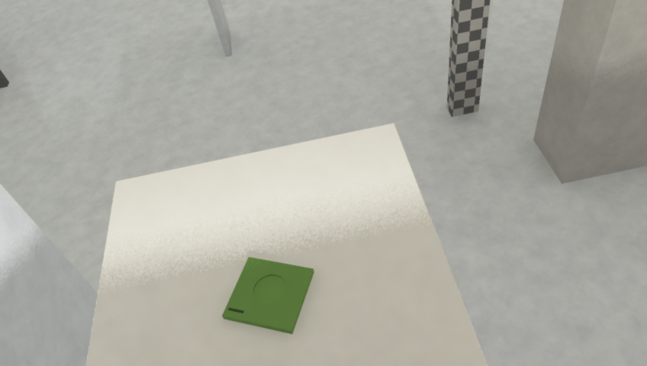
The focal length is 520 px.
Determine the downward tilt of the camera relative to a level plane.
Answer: Around 47 degrees
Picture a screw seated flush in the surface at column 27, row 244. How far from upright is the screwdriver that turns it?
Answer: Around 90 degrees
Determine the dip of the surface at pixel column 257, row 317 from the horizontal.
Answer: Around 0 degrees
